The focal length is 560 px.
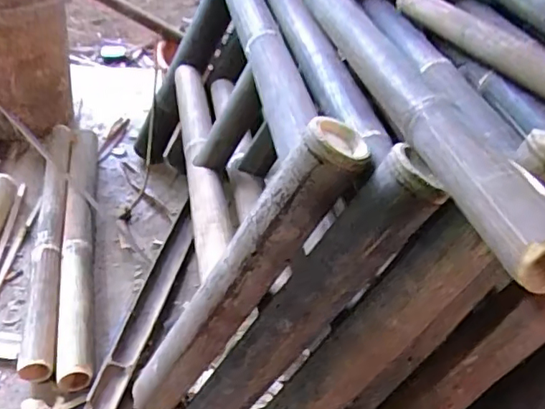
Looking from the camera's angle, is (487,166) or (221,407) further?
(221,407)

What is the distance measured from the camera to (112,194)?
3.772 feet

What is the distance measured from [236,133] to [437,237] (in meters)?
0.40

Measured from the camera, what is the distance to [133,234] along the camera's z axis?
1.08m

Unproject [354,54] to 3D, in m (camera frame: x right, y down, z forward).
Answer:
(0.099, -0.180, 0.678)

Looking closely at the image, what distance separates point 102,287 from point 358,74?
0.61 metres

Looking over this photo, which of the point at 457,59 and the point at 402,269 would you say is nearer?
the point at 402,269

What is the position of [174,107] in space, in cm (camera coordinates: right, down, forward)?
(-20.9, -20.6, 119.2)

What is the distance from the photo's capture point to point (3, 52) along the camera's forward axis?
108.6 centimetres

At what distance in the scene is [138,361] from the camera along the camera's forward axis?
2.816 ft

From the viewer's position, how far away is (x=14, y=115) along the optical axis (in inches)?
45.96

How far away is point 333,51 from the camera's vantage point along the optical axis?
0.74 m

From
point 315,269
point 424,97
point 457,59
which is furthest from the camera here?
point 457,59

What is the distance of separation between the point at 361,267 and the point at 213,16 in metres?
0.60

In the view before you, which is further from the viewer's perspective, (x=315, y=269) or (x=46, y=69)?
(x=46, y=69)

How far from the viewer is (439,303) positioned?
589mm

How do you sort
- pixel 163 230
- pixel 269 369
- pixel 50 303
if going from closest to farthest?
pixel 269 369 → pixel 50 303 → pixel 163 230

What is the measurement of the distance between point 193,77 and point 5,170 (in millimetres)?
436

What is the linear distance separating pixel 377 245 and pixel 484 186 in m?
0.16

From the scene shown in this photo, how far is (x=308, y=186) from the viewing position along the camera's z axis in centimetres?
56.6

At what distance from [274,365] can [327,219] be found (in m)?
0.21

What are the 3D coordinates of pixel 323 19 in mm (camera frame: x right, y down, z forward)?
(70, -252, 768)

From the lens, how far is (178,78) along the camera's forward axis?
110.7 cm
